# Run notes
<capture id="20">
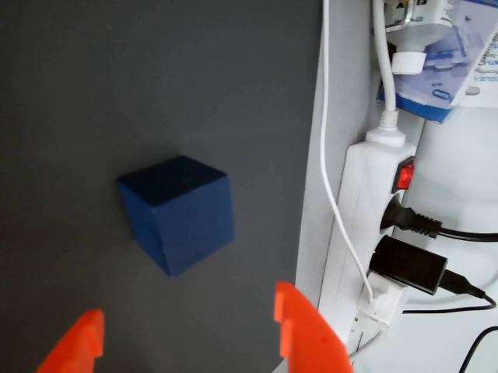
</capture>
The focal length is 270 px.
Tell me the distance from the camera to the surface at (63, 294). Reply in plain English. The z-distance from the camera to the surface at (63, 294) is 0.132 m.
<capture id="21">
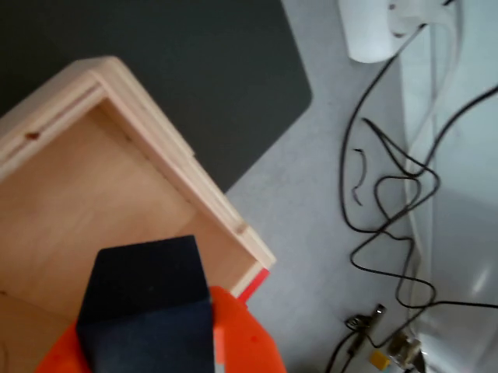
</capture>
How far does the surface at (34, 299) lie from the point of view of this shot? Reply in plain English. The surface at (34, 299) appears at a camera distance of 0.197 m.
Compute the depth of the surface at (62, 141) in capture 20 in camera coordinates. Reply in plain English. The photo places the surface at (62, 141) in capture 20 at a depth of 0.113 m.
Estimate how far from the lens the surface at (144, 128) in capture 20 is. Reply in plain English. Along the camera's viewing axis, the surface at (144, 128) in capture 20 is 0.136 m out.
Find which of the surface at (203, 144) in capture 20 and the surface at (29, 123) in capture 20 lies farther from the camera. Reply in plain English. Checking the surface at (203, 144) in capture 20 against the surface at (29, 123) in capture 20, the farther from the camera turns out to be the surface at (203, 144) in capture 20.
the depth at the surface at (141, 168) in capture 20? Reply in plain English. The surface at (141, 168) in capture 20 appears at a camera distance of 0.141 m.
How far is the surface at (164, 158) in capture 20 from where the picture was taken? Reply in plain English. The surface at (164, 158) in capture 20 is at a depth of 0.148 m.
